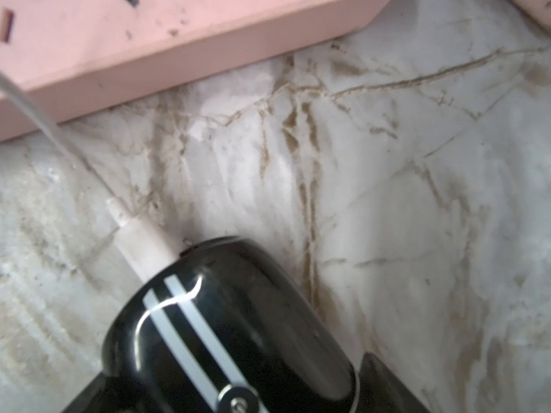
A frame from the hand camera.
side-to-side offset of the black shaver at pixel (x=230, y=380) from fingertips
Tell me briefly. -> 0.4cm left, more or less.
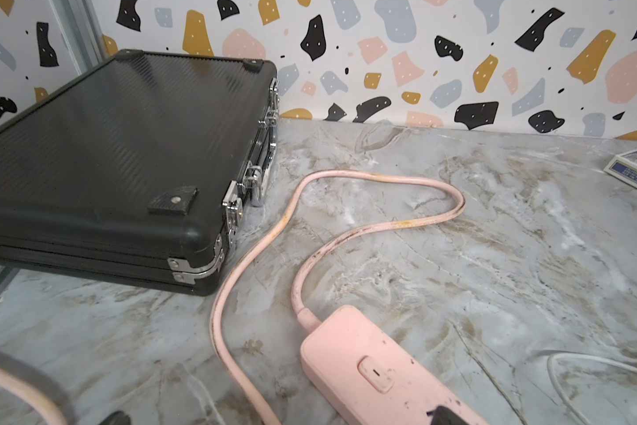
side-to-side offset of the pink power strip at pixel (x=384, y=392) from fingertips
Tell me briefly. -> 5.1cm right, more or less.
